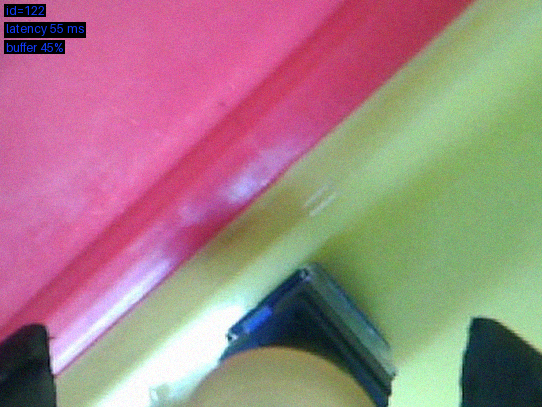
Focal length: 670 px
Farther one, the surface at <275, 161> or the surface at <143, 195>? The surface at <143, 195>.
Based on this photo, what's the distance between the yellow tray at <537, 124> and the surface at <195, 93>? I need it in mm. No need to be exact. ~92 mm.
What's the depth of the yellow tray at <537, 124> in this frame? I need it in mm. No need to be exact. ~178 mm.
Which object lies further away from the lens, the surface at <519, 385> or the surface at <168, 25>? The surface at <168, 25>.
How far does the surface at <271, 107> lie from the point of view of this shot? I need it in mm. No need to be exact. ~160 mm.
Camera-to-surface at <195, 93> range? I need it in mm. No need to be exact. ~190 mm.
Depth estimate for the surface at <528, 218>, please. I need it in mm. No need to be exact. ~181 mm.
